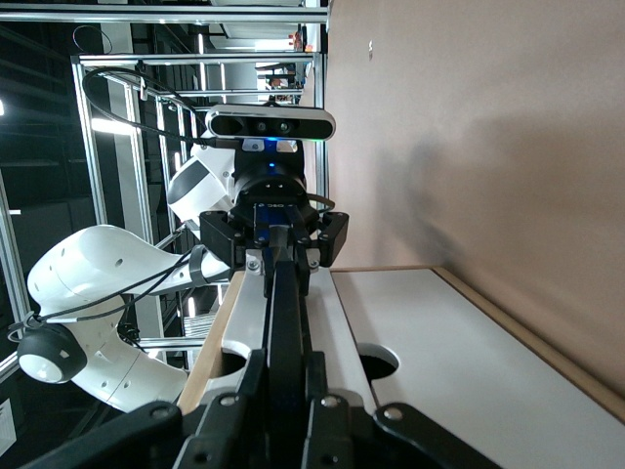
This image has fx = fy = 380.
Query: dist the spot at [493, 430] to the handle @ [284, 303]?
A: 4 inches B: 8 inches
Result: A: 4 inches
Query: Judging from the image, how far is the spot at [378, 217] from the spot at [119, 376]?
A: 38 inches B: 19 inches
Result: B: 19 inches
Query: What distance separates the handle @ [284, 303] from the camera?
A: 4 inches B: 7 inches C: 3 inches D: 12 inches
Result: B: 7 inches
